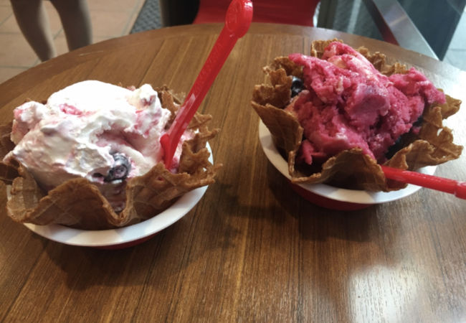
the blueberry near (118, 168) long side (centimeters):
1.7
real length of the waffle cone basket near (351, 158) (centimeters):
13.8
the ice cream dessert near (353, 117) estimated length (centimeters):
14.2
